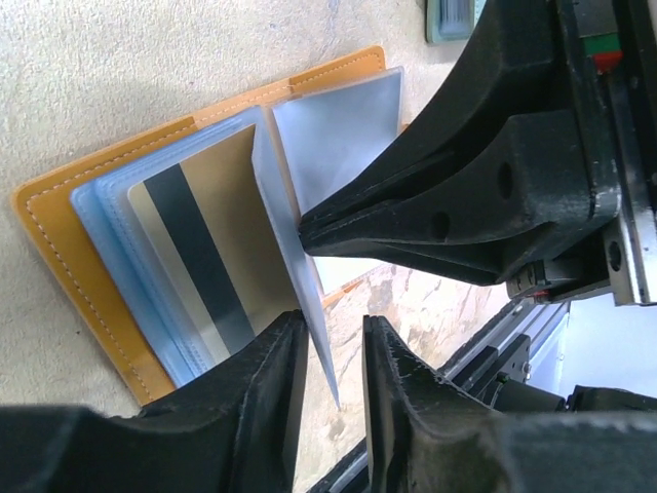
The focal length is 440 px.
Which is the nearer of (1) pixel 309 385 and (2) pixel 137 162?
(2) pixel 137 162

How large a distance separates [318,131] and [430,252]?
7.1 cm

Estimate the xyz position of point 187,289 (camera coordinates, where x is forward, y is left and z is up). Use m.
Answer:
(0.147, 0.046, -0.014)

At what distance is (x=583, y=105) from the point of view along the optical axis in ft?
0.264

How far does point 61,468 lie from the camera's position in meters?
0.033

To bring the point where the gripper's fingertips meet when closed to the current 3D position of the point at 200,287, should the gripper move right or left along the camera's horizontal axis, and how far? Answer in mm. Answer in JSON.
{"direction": "left", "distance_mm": 45}

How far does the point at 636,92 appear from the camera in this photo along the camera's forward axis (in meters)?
0.081

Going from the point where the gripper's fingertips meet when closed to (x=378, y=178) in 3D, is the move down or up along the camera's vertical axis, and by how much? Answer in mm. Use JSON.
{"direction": "up", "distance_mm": 47}

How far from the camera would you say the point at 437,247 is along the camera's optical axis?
0.497 feet

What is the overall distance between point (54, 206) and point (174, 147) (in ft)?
0.121

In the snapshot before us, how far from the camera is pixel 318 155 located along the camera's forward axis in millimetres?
188

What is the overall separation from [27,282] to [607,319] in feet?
2.208

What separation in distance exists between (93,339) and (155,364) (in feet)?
0.066

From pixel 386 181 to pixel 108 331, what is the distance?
0.096m

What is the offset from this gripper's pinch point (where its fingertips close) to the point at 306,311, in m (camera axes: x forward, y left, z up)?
(0.019, 0.010, 0.001)

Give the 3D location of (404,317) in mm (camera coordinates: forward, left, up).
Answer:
(283, -50, -46)

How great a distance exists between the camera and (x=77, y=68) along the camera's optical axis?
0.124m

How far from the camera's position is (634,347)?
57.4 centimetres

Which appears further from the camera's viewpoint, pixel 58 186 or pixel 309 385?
pixel 309 385

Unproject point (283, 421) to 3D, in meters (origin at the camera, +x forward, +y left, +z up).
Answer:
(0.104, 0.010, -0.041)

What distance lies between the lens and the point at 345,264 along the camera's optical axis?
0.735 feet

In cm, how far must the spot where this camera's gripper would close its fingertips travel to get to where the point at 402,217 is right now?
4.2

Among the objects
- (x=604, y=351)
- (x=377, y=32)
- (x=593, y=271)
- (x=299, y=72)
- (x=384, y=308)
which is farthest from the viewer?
(x=604, y=351)

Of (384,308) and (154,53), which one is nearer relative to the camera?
(154,53)

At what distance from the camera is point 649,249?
0.260 feet

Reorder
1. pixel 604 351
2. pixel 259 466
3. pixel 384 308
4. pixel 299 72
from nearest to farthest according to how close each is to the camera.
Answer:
pixel 259 466 < pixel 299 72 < pixel 384 308 < pixel 604 351
